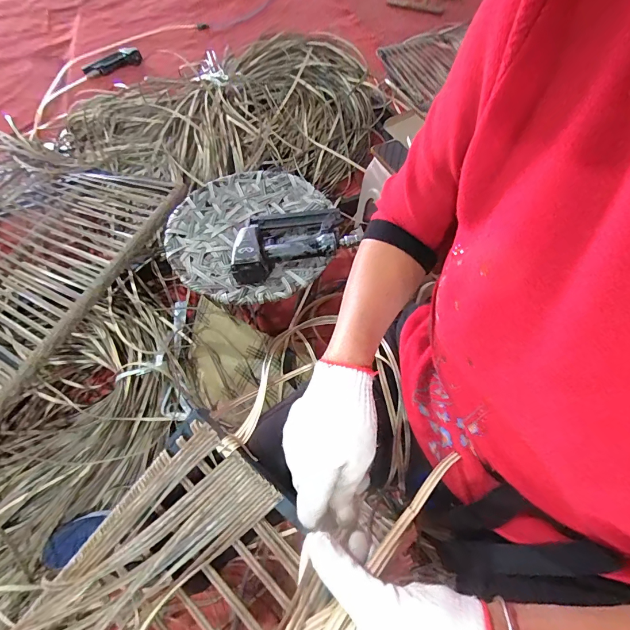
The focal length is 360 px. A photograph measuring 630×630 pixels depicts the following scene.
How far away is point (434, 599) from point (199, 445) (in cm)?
23.7

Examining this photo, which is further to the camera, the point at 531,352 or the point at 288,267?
the point at 288,267

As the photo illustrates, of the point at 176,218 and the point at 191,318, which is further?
the point at 191,318

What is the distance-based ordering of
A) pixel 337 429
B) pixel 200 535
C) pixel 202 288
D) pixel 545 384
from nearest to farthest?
pixel 545 384 < pixel 337 429 < pixel 200 535 < pixel 202 288

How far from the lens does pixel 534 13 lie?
0.540 ft

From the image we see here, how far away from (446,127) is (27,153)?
119.9cm

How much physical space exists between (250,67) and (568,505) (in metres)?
1.32

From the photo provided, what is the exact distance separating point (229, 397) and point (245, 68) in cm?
102.1

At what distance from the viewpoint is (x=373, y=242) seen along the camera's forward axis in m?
0.36

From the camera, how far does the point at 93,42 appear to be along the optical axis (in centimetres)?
190.0

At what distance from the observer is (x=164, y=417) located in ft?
2.48

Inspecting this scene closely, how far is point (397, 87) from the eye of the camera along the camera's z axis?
4.565 feet

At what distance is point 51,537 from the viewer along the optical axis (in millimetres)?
666

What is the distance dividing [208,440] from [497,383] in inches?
10.71

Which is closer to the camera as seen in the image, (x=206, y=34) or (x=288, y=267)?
(x=288, y=267)

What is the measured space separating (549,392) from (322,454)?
164 mm

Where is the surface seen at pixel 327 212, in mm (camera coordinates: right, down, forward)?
(25, -210, 730)

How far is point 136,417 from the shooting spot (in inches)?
29.45

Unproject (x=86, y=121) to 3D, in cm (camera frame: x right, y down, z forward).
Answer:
(-70.4, -59.6, 110.0)

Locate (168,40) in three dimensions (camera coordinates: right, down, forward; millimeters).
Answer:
(-739, -1380, 1794)

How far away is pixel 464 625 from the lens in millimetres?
216

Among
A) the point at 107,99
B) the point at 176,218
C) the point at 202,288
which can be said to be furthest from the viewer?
the point at 107,99

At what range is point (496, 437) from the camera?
27.9 centimetres
